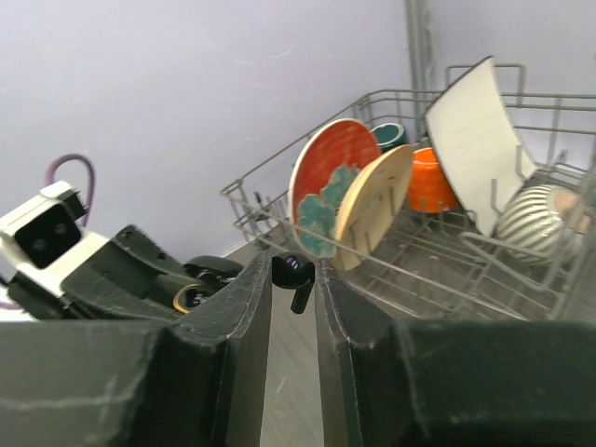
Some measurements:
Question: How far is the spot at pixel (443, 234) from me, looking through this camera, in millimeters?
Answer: Maybe 598 mm.

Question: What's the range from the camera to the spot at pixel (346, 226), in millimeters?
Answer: About 449 mm.

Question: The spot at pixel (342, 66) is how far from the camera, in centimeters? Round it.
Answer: Looks like 75 cm.

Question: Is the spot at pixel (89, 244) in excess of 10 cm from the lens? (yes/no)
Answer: Yes.

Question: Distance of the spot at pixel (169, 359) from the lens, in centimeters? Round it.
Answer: Close to 4 cm.

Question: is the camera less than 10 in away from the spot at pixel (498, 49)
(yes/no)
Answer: No.

